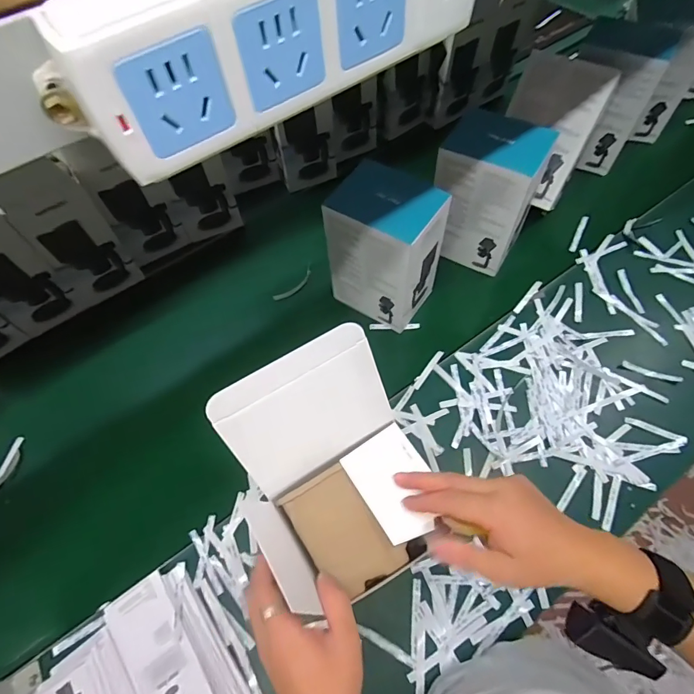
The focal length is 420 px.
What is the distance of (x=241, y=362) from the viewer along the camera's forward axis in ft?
2.648

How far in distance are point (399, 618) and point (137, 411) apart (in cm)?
54.3

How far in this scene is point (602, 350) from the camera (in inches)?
27.76

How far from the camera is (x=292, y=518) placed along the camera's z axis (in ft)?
1.339

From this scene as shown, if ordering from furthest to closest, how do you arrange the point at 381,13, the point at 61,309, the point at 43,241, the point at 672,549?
1. the point at 672,549
2. the point at 61,309
3. the point at 43,241
4. the point at 381,13

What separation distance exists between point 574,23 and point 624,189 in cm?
47.8

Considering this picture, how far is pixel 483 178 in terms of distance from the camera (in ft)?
2.118

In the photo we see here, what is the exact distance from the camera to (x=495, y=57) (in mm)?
936

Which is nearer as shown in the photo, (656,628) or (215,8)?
(215,8)

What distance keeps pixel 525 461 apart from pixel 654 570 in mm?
300

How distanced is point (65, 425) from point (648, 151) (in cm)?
140.7

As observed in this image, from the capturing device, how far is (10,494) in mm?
668

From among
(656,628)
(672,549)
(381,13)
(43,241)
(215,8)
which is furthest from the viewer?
(672,549)

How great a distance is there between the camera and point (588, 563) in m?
0.335

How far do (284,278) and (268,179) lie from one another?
250 millimetres

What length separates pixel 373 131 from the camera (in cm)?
95.1

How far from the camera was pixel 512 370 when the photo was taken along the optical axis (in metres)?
0.697

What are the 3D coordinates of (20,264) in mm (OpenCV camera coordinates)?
(-528, -133, 681)

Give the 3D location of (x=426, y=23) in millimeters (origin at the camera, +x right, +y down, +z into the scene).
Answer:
(35, -141, 183)

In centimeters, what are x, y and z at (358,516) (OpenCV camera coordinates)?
(1.1, 16.2, 40.2)

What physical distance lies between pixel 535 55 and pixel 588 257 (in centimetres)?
36.4

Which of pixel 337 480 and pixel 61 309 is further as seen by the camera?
pixel 61 309

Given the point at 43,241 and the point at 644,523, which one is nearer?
the point at 43,241
